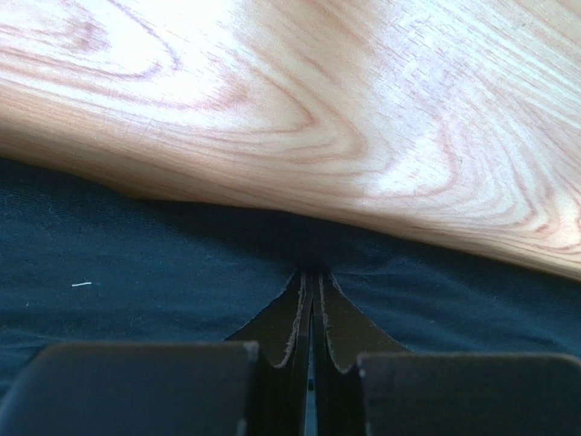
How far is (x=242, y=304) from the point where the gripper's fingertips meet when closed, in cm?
3.1

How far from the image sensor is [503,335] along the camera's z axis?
0.558 ft

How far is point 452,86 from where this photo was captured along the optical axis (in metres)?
0.10

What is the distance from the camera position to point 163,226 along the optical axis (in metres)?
0.13

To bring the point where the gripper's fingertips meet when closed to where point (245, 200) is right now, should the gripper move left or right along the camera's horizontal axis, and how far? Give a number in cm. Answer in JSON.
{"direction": "left", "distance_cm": 2.3}

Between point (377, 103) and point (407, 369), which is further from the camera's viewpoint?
point (377, 103)

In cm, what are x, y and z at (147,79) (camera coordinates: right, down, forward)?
(-3.5, -3.4, 10.0)

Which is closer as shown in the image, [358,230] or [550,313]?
[358,230]

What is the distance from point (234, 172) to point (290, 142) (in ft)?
0.07

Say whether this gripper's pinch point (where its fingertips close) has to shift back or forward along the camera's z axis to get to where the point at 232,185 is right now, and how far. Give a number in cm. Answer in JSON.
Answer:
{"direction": "back", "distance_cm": 2.5}

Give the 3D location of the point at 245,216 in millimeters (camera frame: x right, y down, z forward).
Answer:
(-15, 0, 133)

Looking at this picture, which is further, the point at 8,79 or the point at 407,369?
the point at 8,79

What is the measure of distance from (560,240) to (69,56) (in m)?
0.17

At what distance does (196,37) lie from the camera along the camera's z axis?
0.09 m

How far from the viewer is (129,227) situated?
5.03 inches

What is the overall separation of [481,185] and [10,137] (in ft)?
0.46

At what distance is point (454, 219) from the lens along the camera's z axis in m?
0.13

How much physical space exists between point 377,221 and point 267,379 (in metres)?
0.10

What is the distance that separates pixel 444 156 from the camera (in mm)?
113

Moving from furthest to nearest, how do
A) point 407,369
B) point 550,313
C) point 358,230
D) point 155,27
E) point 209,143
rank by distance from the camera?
point 550,313, point 358,230, point 209,143, point 155,27, point 407,369

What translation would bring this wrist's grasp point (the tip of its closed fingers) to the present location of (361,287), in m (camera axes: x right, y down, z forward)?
(0.019, 0.007, 0.002)

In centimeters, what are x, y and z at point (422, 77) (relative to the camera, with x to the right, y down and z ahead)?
(3.3, -3.5, 9.6)

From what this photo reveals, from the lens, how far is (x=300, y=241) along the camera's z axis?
136mm

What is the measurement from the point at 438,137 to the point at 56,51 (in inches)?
3.90

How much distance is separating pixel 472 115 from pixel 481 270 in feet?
0.23

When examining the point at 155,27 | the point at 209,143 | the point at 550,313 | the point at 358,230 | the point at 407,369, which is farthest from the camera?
the point at 550,313

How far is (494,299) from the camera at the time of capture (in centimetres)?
15.1
